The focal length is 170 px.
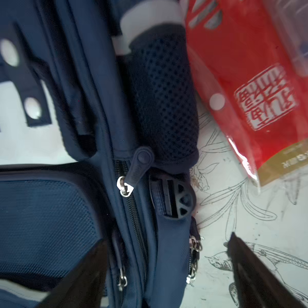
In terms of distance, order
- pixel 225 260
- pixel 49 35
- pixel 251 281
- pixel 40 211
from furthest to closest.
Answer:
pixel 225 260 > pixel 40 211 > pixel 49 35 > pixel 251 281

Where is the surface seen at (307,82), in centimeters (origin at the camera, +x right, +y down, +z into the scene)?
(11.2, -4.9, 11.6)

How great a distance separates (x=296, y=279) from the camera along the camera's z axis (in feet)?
0.537

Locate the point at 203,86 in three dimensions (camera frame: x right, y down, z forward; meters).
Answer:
(0.041, -0.052, 0.137)

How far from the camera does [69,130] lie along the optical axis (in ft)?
0.378

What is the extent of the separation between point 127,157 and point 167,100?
4.1cm

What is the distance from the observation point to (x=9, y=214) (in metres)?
0.157

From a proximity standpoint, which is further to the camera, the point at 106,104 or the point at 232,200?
the point at 232,200

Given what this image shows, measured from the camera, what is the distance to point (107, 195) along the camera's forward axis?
13.3 centimetres

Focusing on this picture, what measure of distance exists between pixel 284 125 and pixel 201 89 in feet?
0.230

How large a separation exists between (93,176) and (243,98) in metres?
0.130

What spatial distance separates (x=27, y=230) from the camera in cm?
15.7

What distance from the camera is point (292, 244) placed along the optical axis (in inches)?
6.14

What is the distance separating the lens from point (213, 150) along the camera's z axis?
0.156 m

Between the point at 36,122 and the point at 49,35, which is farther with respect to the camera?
the point at 36,122

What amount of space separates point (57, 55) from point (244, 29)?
0.417ft

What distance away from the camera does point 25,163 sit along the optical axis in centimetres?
14.2
